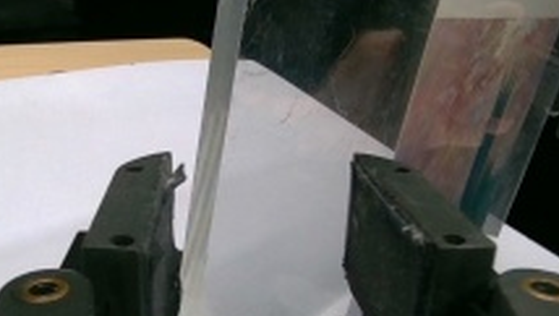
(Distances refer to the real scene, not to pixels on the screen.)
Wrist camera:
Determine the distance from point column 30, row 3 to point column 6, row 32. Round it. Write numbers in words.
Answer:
eleven centimetres
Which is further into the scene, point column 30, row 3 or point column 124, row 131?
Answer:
point column 30, row 3
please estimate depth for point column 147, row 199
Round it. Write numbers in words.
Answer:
nine centimetres
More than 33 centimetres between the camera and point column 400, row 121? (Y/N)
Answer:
N
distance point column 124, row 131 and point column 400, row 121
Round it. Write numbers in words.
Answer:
thirty-five centimetres
